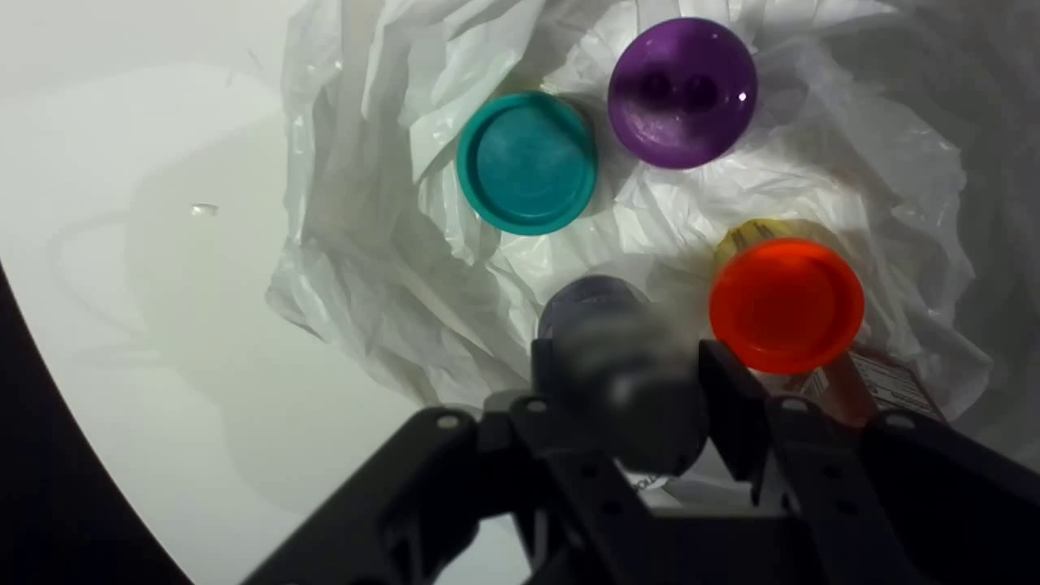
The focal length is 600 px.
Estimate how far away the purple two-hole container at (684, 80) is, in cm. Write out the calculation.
Physical size ~ 4.4 cm
Edge pixels: (608, 93), (756, 93)
Size in the image = 756 - 608 = 148 px
Depth = focal length * physical size / size in the image = 600 * 4.4 / 148 = 17.8 cm
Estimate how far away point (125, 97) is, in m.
0.297
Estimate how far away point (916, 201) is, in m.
0.225
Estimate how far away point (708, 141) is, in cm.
18.4
